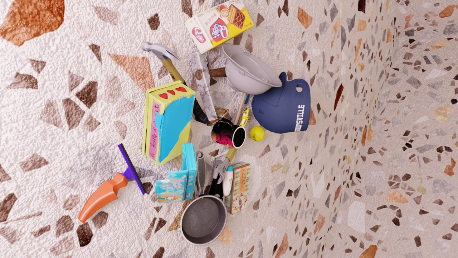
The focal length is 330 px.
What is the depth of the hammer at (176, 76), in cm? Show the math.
Edges: (146, 41), (207, 123)
Physical size across the view ≈ 30.7 cm
Apparent size = sqrt((207 - 146)^2 + (123 - 41)^2) = 102 px
Depth = focal length * physical size / apparent size = 330 * 30.7 / 102 = 99.3 cm
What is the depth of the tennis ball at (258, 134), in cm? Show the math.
Edges: (257, 125), (257, 141)
Physical size across the view ≈ 6.7 cm
Apparent size = 141 - 125 = 16 px
Depth = focal length * physical size / apparent size = 330 * 6.7 / 16 = 138.2 cm
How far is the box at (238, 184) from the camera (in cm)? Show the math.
Edges: (241, 162), (233, 214)
Physical size across the view ≈ 22.1 cm
Apparent size = sqrt((241 - 233)^2 + (214 - 162)^2) = 53 px
Depth = focal length * physical size / apparent size = 330 * 22.1 / 53 = 137.6 cm
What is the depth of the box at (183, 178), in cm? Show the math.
Edges: (183, 143), (182, 201)
Physical size across the view ≈ 17.4 cm
Apparent size = sqrt((183 - 182)^2 + (201 - 143)^2) = 58 px
Depth = focal length * physical size / apparent size = 330 * 17.4 / 58 = 99.0 cm
